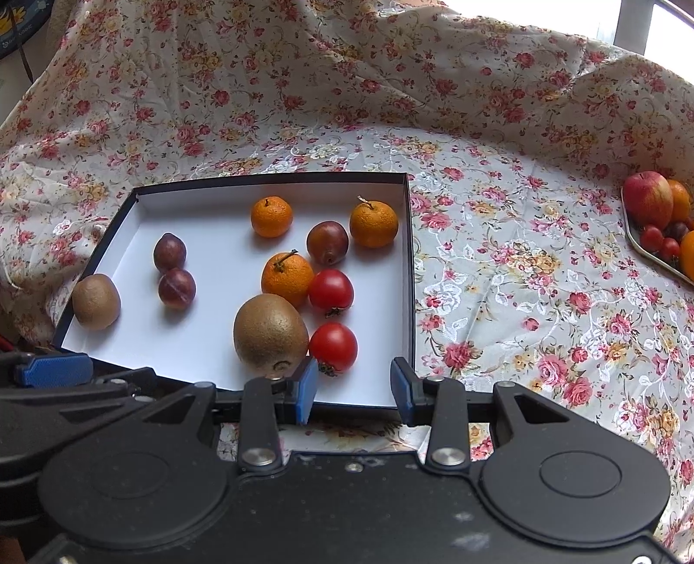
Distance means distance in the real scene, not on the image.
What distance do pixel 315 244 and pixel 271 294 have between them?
63 millimetres

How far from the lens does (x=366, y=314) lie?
25.3cm

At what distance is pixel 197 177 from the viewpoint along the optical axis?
39.5cm

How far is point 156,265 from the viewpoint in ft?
0.897

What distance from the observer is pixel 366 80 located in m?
0.402

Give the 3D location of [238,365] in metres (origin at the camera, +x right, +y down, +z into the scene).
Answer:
(-0.090, 0.062, 0.231)

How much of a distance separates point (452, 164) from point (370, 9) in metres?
0.266

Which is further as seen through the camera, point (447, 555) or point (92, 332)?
point (92, 332)

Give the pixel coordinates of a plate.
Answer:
[651, 257]

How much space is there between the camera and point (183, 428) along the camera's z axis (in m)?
0.062

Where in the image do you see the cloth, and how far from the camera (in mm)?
[498, 243], 294 mm

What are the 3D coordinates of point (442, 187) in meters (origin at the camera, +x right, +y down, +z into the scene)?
(0.096, -0.109, 0.345)

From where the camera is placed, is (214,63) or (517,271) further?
(214,63)

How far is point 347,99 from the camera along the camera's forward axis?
43.4cm

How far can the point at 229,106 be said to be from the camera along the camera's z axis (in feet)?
1.344

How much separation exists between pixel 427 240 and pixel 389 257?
4.4cm

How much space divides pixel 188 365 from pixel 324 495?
0.748 ft

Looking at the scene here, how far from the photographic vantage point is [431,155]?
1.267 ft

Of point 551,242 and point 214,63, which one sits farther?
point 214,63
